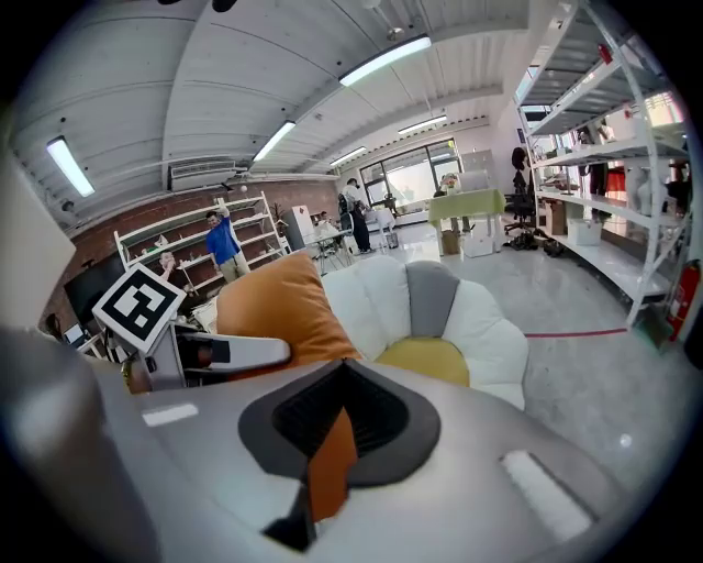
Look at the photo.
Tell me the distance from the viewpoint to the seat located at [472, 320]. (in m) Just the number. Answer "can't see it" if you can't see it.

0.52

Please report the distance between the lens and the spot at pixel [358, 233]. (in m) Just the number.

3.26

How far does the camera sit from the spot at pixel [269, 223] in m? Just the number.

3.81

